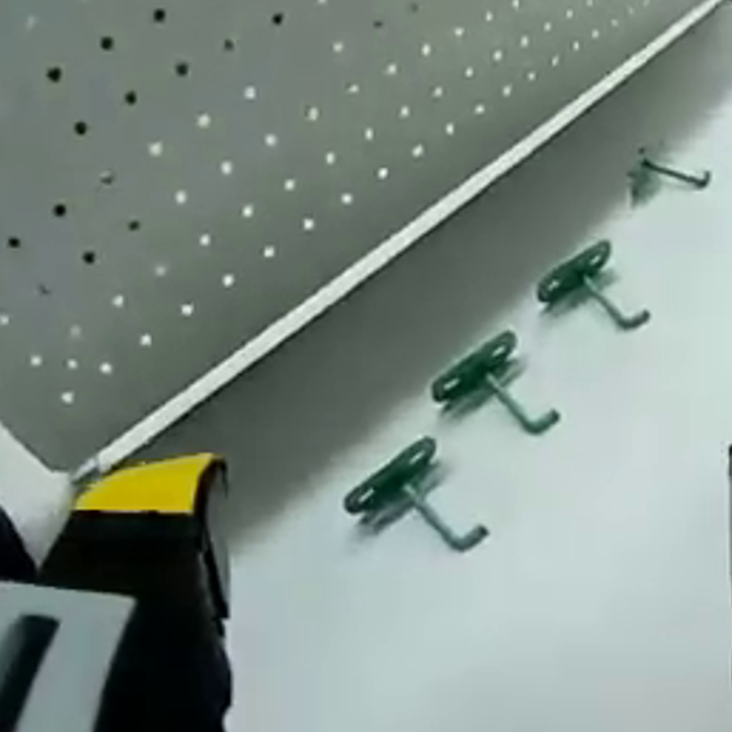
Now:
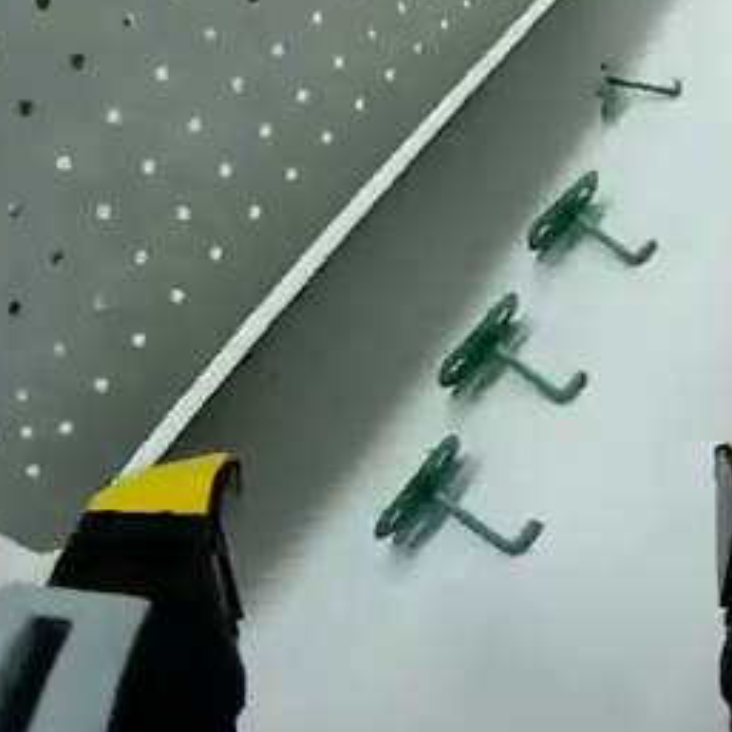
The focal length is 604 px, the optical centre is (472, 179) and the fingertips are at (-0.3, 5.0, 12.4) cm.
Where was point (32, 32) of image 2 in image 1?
[147, 38]
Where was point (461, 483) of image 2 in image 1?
[430, 483]
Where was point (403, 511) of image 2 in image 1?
[373, 492]
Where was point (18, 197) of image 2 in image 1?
[111, 169]
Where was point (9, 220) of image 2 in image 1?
[101, 185]
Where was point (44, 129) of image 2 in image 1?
[143, 118]
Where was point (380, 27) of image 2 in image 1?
[447, 86]
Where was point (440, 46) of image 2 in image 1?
[499, 111]
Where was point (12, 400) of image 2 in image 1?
[66, 334]
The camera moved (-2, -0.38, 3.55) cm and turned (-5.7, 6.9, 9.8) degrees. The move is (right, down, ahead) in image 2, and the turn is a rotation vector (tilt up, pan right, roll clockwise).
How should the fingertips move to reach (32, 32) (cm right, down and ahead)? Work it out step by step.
Same point in image 1: (147, 38)
Lens distortion: too large to triangulate
Depth ≈ 16.1 cm
Right of the camera ≈ -15.0 cm
Down from the camera ≈ -5.0 cm
From the fingertips = (right, down, depth) − fingertips = (-15.0, -5.0, 16.1) − (-0.3, 5.0, 12.4) = (-14.7, -10.0, 3.7) cm
Between the fingers? no
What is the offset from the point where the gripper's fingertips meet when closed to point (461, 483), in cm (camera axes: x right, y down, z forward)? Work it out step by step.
Same point in image 1: (430, 483)
Lens distortion: large, but it mostly cancels out here
With the camera's turn undone = (430, 483) rotated by (5.7, -6.9, -9.8) degrees = (406, 423)
Parallax in y = 423 − 483 = -60 px
Pixels from centre = 423 − 179 = 244 px
Depth = (focal length × move down − pixels from centre × move ahead) / parallax = (604 × (-0.38) − 244 × 3.55) / (-60) = (-229.52 − 866.2) / (-60) = -1095.72 / (-60) = 18.3 cm
Right of the camera ≈ -0.4 cm
Down from the camera ≈ 10.1 cm
From the fingertips = (right, down, depth) − fingertips = (-0.4, 10.1, 18.3) − (-0.3, 5.0, 12.4) = (-0.1, 5.1, 5.9) cm
Between the fingers? no
